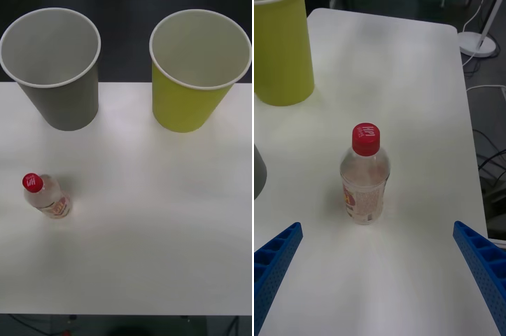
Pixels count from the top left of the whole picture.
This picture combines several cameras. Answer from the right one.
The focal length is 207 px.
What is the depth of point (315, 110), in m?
0.54
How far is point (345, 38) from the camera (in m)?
0.75
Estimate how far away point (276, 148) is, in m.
0.46
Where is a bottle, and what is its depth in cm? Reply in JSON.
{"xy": [364, 179], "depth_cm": 25.6}
